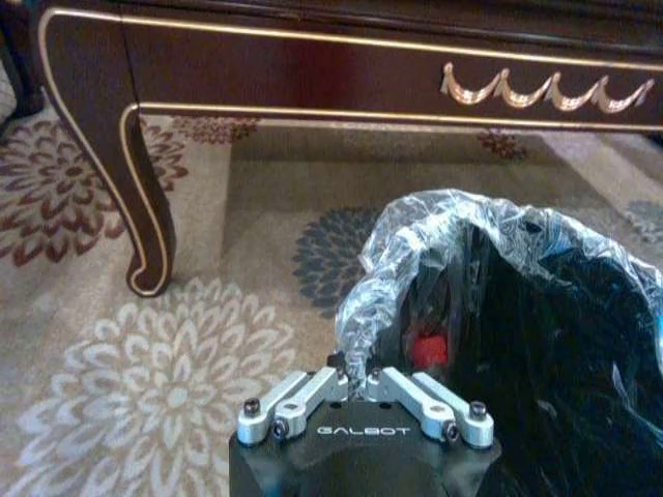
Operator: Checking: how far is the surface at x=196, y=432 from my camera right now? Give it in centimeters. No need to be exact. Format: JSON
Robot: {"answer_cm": 55}
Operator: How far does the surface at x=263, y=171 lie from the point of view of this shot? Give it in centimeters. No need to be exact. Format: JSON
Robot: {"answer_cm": 105}
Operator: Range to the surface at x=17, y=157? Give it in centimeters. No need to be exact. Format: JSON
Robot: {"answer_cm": 94}
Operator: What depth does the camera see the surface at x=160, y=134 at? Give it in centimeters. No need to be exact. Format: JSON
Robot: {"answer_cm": 110}
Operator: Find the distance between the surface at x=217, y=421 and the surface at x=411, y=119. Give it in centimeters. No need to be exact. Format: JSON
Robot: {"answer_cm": 53}
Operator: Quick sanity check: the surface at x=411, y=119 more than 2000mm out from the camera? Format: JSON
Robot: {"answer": false}
